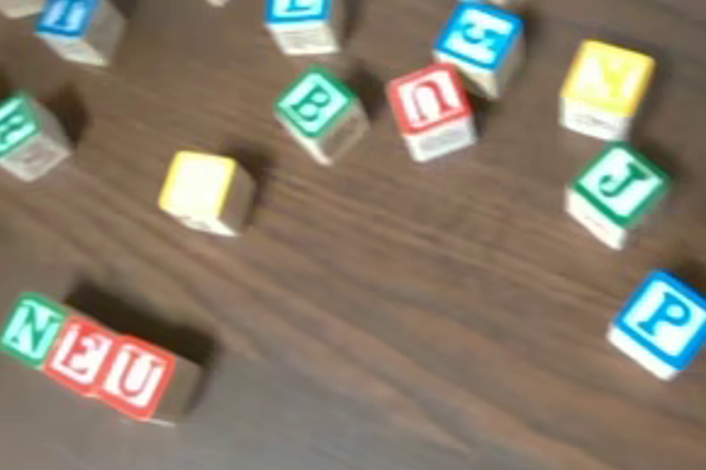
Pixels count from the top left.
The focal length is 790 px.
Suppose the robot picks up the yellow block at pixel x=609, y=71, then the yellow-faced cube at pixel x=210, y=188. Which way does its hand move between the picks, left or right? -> left
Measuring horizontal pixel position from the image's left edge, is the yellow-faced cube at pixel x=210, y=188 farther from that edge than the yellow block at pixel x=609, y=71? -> no
